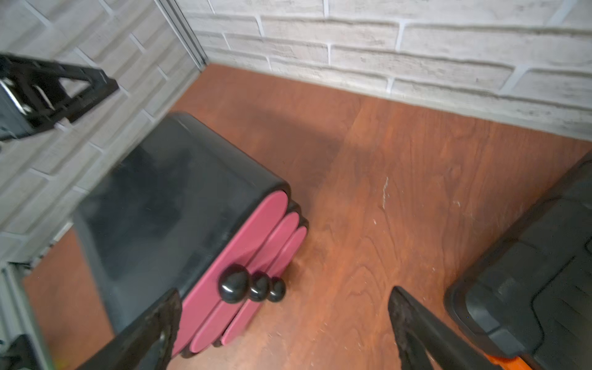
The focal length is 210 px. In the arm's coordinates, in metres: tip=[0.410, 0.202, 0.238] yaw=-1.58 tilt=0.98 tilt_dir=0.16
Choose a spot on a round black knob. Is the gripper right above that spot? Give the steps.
Round black knob: pixel (234, 285)
Spot straight below the gripper: (326, 301)
Offset right in the picture ≈ -0.062 m
Offset up in the picture ≈ 0.010 m
Picture right, in the arm's axes = (cos(yaw), sin(yaw)) = (cos(-1.58), sin(-1.58)) = (-0.009, -1.000)
Picture up, in the arm's axes = (-sin(yaw), cos(yaw)) = (1.000, -0.009)
Move = offset right × picture right + offset up × picture up = -0.062 × (-0.009, -1.000) + 0.010 × (1.000, -0.009) = (0.011, 0.062) m
Target = tip + move = (0.410, 0.202) + (0.011, 0.062) = (0.421, 0.264) m
Distance to move = √(0.011² + 0.062²) = 0.063 m
Lined up (within 0.02 m)? 0.063 ≥ 0.02, so no
